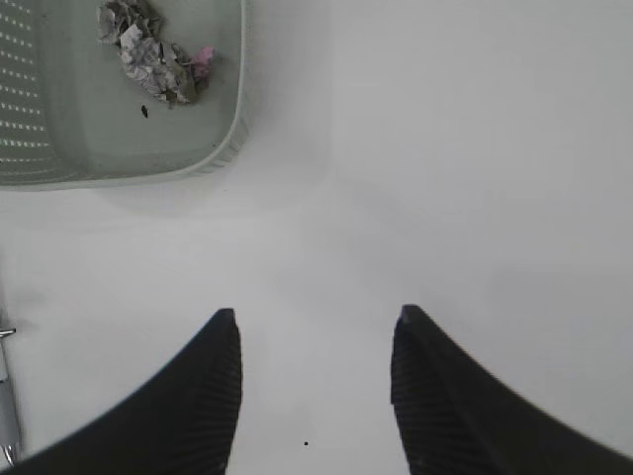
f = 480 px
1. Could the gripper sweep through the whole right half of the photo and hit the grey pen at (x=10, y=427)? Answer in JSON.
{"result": "no"}
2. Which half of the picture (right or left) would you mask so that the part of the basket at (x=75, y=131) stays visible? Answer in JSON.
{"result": "right"}
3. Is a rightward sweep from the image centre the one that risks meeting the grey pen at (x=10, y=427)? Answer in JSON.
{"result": "no"}
